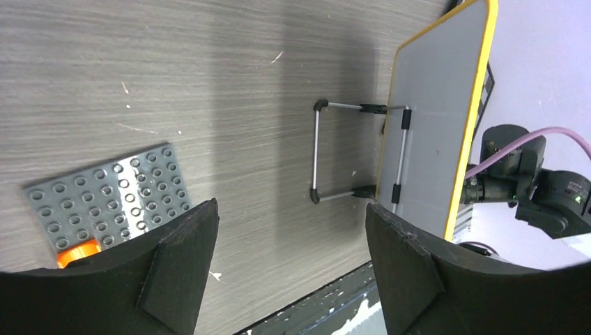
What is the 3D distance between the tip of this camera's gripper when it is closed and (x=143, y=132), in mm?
225

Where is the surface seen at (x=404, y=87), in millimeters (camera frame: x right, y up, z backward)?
(148, 110, -405)

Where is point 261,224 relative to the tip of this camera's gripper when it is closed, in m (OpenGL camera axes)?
(-0.044, -0.059, -0.271)

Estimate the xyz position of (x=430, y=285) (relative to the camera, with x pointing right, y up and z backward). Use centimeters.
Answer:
(3.5, -3.0, -7.7)

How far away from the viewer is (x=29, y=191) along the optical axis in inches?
9.96

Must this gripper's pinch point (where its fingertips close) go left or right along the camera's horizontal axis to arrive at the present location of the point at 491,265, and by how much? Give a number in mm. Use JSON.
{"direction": "right", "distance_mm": 47}

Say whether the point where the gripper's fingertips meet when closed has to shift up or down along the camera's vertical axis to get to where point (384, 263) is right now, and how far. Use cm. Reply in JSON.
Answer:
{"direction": "down", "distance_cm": 1.8}

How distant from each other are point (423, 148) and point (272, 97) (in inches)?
7.81

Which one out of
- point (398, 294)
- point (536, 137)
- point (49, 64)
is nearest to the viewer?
point (398, 294)

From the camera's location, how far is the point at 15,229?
0.839ft

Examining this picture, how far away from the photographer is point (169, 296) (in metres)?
0.091

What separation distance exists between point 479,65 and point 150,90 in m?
0.312

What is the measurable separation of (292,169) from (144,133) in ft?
0.666

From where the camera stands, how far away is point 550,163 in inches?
29.67

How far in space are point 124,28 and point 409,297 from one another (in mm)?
321

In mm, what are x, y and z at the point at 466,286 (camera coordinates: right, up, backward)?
(35, -24, -61)

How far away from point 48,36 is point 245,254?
0.312 metres

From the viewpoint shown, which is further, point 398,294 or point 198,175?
point 198,175

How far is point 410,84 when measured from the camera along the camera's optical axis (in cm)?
38.8

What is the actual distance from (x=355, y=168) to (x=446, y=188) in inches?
9.02

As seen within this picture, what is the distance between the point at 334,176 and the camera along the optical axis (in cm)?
49.9

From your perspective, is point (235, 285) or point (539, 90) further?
point (539, 90)

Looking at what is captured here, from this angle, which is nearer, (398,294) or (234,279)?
(398,294)

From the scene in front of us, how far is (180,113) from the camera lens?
32.6cm

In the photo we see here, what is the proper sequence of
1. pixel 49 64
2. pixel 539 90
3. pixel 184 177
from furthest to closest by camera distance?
pixel 539 90 → pixel 184 177 → pixel 49 64

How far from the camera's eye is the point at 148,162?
12.09 inches

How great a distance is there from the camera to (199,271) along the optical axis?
0.396ft
